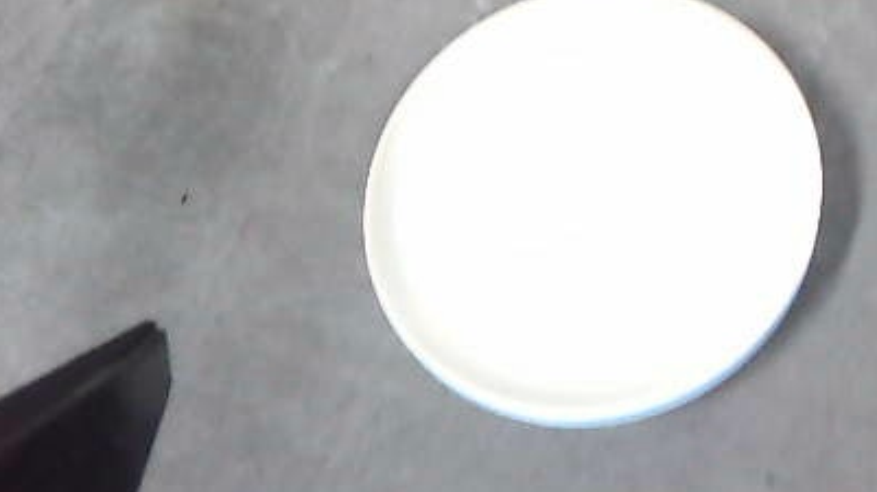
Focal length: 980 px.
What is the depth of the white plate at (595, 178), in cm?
44.3
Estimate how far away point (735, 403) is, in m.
0.401
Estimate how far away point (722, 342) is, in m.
0.396
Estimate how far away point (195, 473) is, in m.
0.446
